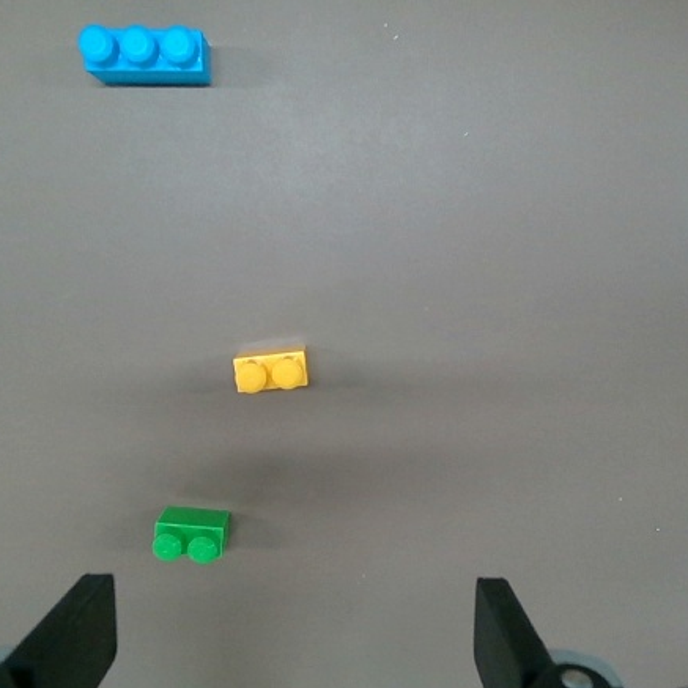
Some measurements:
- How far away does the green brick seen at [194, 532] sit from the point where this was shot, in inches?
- Roughly 22.0 inches.
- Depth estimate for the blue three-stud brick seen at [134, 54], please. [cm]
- Roughly 47.3 centimeters.
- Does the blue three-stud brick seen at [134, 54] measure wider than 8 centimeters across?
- No.
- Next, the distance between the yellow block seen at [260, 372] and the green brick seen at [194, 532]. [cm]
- Roughly 16.5 centimeters.
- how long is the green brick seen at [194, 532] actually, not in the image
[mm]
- Roughly 67 millimeters.
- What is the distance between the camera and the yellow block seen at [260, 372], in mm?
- Roughly 528 millimeters.
